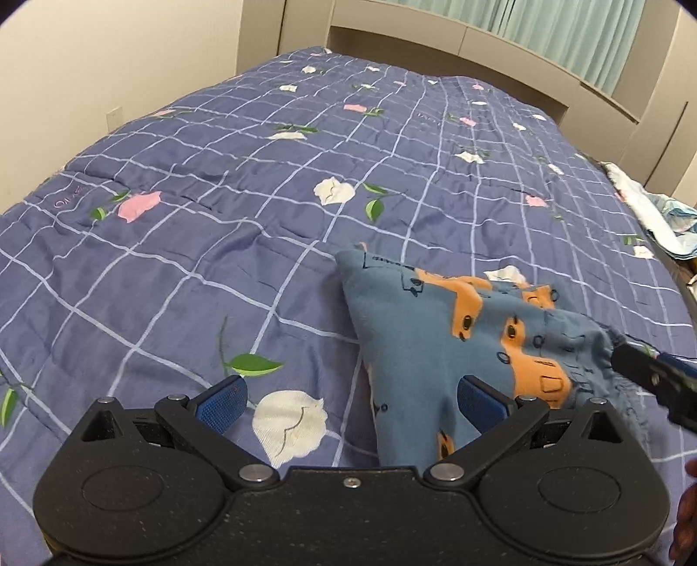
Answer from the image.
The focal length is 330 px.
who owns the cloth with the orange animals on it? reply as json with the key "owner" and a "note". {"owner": null, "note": "can't tell who owns it from the photo"}
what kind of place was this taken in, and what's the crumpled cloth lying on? it looks like a bedroom, and the cloth is lying on a bed with a bluish-purple cover.
The surface at (x=364, y=39) and the purple checked bedspread at (x=217, y=209): which is further from the camera? surface at (x=364, y=39)
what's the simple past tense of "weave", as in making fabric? wove
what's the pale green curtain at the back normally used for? it's normally used to block light and give privacy.
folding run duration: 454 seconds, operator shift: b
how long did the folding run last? the folding run lasted 454 seconds.
